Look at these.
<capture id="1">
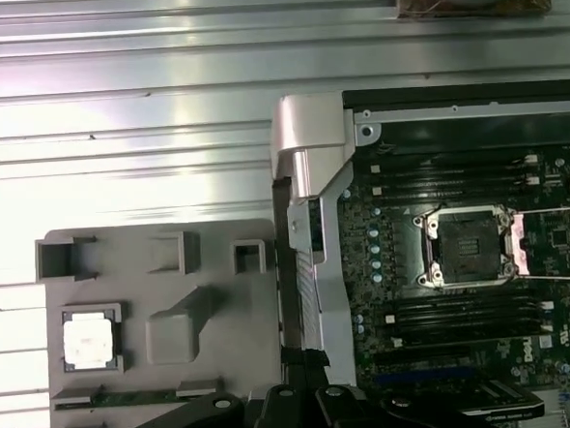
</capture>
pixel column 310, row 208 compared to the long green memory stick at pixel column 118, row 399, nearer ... pixel column 310, row 208
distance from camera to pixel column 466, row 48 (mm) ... 398
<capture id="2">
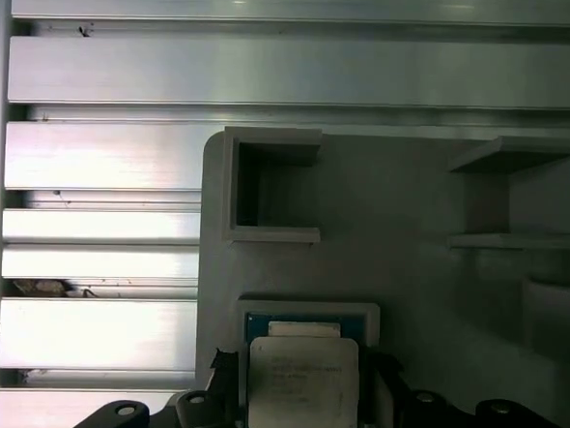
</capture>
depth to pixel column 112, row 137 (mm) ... 172
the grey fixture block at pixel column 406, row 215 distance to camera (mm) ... 167
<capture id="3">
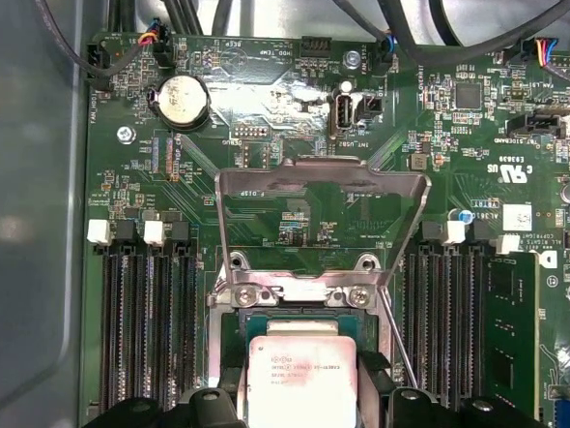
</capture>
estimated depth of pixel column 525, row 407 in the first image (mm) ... 289
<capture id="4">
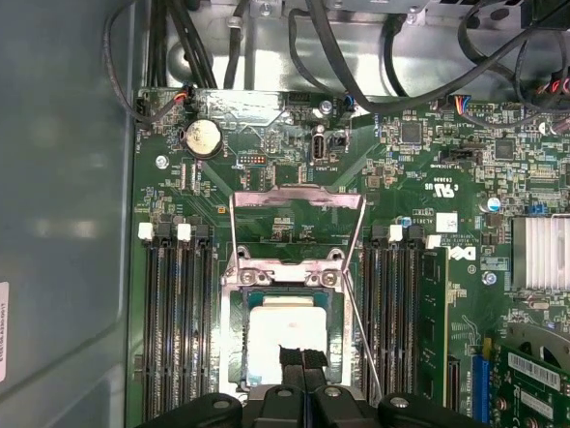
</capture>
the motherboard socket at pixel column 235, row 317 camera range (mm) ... 219
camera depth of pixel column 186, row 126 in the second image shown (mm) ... 173
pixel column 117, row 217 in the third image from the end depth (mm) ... 171
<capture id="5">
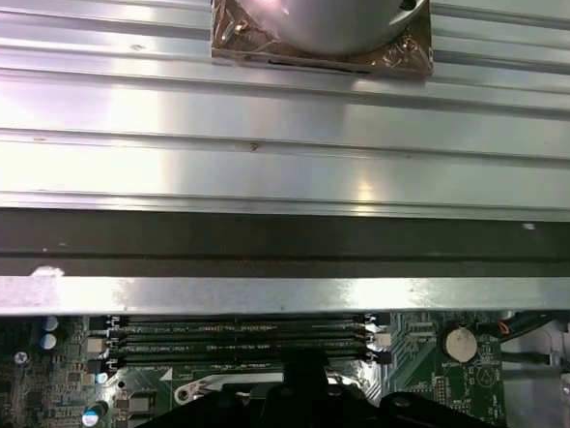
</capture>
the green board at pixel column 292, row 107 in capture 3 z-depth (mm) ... 165
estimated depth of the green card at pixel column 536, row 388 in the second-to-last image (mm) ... 179
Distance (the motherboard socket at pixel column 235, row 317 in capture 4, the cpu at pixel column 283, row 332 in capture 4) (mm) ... 29
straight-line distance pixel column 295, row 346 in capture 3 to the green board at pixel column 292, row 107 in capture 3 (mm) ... 98
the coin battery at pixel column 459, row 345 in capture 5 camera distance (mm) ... 227
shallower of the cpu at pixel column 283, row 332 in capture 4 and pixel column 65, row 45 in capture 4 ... pixel column 65, row 45 in capture 4
